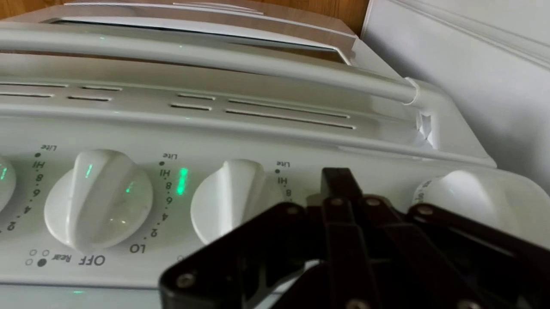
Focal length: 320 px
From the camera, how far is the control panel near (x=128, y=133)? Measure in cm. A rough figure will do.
Roughly 20 centimetres
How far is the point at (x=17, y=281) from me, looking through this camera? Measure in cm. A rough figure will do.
Roughly 15 centimetres
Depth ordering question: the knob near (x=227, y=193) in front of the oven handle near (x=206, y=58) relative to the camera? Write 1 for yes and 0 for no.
1
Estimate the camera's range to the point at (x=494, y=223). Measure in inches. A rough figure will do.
Roughly 6 inches
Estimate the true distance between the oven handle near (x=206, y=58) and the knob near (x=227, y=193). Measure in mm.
Roughly 112 millimetres
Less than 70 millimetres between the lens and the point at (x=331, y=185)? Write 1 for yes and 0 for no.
0
